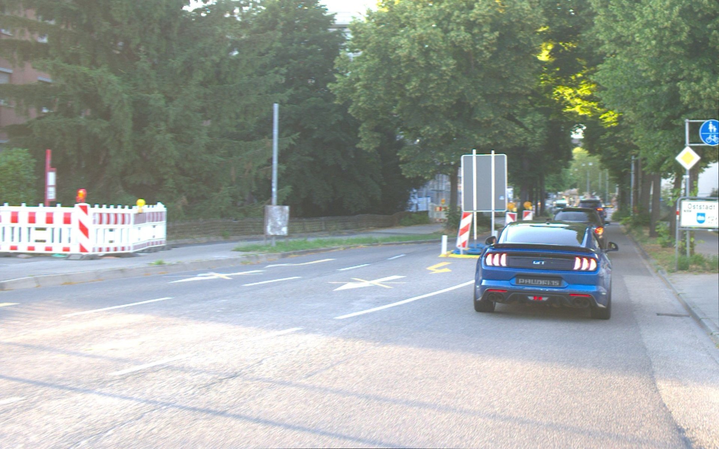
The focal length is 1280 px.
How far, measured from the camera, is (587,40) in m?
64.4

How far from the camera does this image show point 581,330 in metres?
16.6

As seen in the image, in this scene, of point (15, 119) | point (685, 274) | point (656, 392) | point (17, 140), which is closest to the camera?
point (656, 392)

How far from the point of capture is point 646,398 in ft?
35.1

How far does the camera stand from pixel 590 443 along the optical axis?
8569 millimetres

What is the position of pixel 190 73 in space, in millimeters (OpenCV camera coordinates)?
(-5552, -4857, 42642)

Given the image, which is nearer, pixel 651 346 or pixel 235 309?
pixel 651 346

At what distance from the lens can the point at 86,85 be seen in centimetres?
4091

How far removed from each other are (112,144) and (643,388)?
32811 millimetres

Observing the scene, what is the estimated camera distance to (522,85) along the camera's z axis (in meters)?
53.7

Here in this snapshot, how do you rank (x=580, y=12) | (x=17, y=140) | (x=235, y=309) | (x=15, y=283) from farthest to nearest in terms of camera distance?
(x=580, y=12), (x=17, y=140), (x=15, y=283), (x=235, y=309)

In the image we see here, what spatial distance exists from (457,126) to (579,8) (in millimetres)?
11587

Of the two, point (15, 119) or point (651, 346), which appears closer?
point (651, 346)

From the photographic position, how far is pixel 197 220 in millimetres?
41851

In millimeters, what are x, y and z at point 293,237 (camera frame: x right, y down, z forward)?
(-1877, 511, 37757)

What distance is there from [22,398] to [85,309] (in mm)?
7467

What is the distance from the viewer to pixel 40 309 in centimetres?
1678

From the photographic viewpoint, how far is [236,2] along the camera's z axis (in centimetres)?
4327

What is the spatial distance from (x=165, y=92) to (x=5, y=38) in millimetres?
6086

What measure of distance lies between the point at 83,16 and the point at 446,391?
117 ft

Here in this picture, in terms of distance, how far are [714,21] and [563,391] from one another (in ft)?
68.2

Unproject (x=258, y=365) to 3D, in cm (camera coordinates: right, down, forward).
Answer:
(-90, 133, 1179)
